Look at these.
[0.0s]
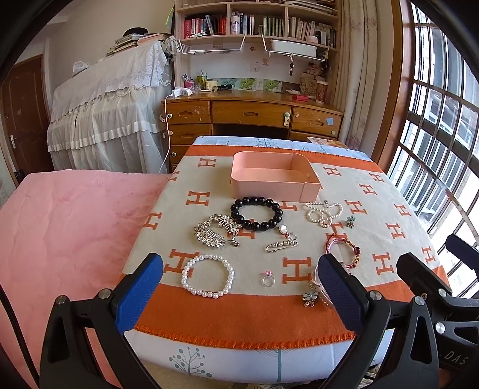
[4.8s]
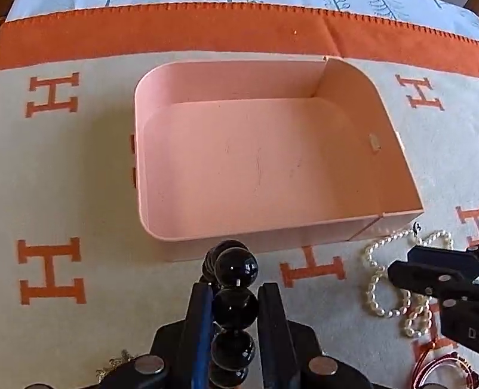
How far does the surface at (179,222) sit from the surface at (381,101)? approximately 169 mm
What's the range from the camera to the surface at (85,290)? approximately 214 mm
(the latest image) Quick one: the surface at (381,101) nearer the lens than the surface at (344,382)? no
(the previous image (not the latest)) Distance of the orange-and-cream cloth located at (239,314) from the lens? approximately 202 mm
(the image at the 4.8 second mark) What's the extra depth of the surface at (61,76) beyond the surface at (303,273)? approximately 37 mm
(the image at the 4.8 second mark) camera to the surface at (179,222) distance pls approximately 242 mm
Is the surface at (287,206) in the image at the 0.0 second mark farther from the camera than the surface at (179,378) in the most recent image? yes
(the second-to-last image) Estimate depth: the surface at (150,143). approximately 1147 mm
